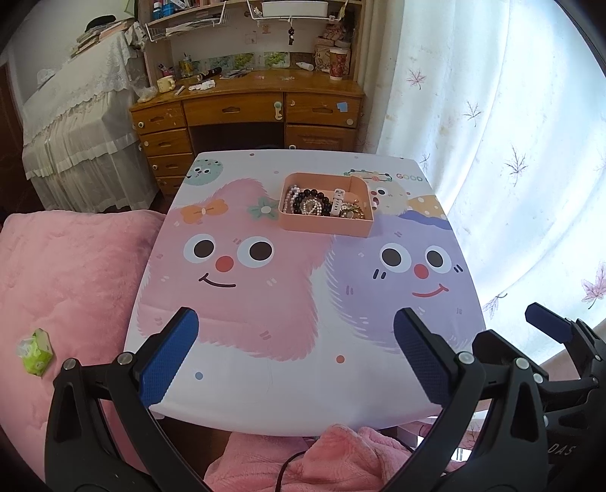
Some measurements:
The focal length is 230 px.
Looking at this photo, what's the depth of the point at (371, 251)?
436 mm

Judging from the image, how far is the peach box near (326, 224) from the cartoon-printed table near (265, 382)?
298 mm

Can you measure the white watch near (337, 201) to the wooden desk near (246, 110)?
808 mm

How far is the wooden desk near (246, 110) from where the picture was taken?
964 mm

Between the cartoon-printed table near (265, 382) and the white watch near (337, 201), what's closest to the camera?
The cartoon-printed table

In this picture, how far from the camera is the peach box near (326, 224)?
440 mm

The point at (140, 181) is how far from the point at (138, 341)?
1343 mm

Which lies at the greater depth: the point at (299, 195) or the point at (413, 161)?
The point at (413, 161)

